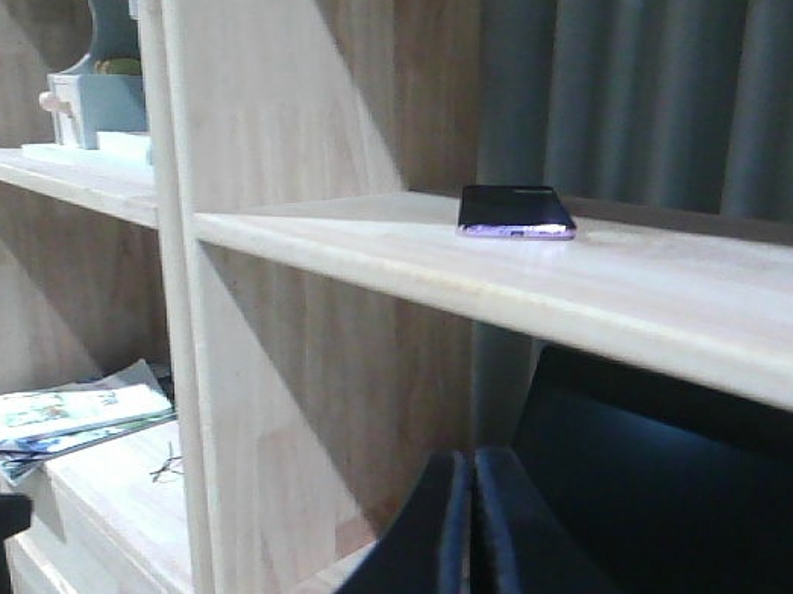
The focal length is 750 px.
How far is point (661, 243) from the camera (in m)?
0.466
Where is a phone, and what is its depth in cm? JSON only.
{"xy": [516, 212], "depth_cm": 51.2}
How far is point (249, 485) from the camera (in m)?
0.593
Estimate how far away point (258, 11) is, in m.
0.510
